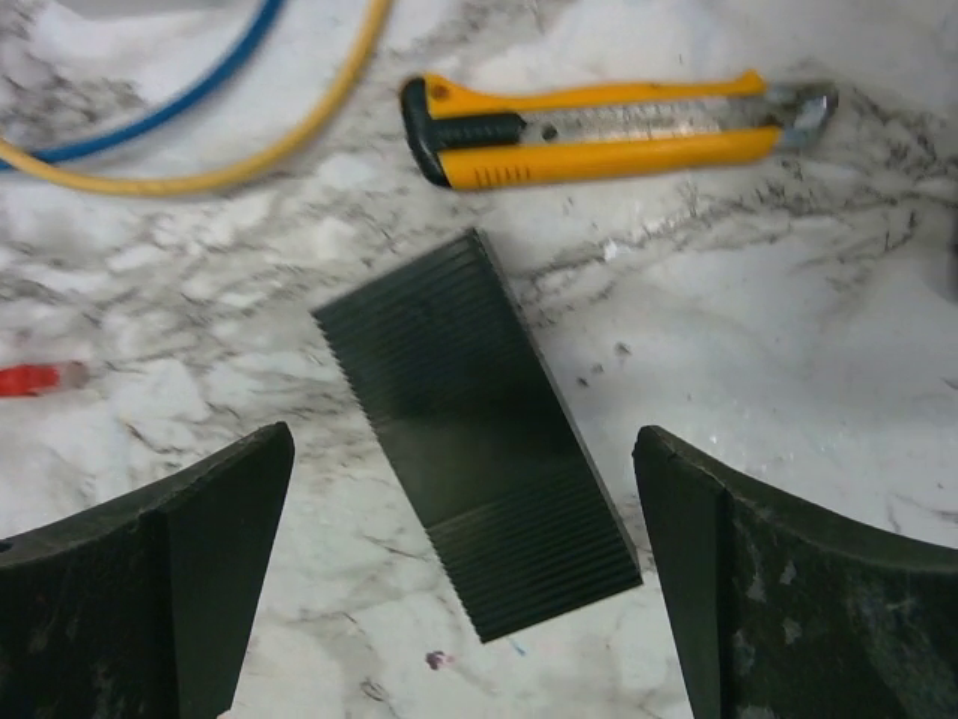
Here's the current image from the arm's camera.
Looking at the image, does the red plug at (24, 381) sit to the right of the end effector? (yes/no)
No

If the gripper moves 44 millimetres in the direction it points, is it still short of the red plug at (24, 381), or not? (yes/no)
Yes

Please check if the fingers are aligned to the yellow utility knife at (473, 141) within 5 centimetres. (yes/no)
Yes

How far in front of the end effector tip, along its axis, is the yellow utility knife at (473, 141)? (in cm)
10.5 centimetres

